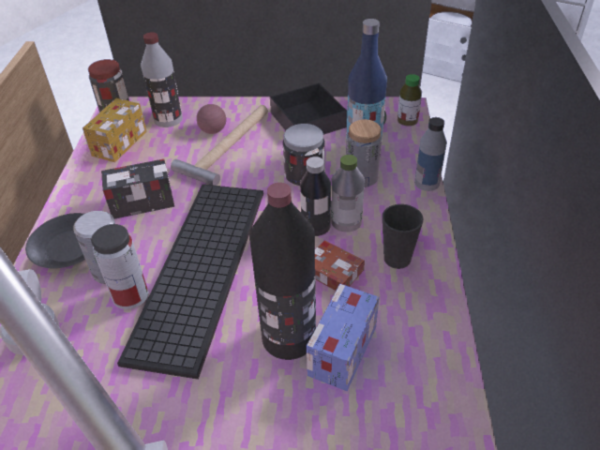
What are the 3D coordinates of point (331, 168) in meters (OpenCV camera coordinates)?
(0.067, -0.121, 1.264)

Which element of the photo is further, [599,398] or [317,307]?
[317,307]

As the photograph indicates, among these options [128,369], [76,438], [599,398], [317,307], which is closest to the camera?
[599,398]

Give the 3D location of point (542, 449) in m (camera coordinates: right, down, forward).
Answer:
(0.354, 0.328, 0.865)

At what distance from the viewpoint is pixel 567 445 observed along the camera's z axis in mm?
774

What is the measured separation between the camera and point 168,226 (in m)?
1.149

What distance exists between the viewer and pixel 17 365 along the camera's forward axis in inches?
36.66

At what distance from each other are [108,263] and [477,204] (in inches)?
30.07

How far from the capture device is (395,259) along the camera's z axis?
3.394ft

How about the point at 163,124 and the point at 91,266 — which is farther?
the point at 163,124

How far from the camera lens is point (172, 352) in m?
0.921

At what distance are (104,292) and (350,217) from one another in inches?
18.03

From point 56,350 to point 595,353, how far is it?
0.636 meters

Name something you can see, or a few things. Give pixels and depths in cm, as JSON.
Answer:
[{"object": "jar", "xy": [301, 149], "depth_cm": 115.6}, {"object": "bottle", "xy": [316, 196], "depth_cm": 104.9}]

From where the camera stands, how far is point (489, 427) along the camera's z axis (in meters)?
0.836

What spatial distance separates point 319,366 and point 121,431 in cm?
28.8

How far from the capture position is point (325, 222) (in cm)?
110.3

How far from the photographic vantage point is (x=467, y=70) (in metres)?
1.370
